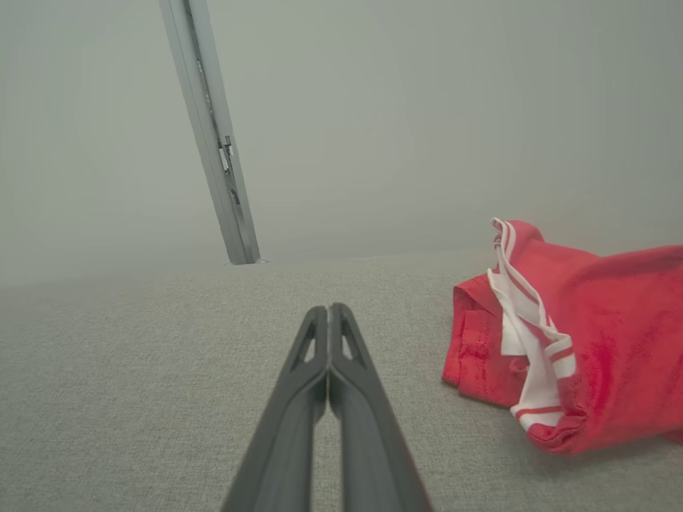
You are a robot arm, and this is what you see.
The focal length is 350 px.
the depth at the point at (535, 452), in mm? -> The point at (535, 452) sits about 196 mm away.
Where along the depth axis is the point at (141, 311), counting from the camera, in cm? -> It's roughly 35.1 cm from the lens.
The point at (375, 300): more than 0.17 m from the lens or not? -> yes
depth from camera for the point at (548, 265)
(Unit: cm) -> 26.2 cm.
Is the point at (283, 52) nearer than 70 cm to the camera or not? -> yes
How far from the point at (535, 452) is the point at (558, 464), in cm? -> I'd say 1.2 cm.
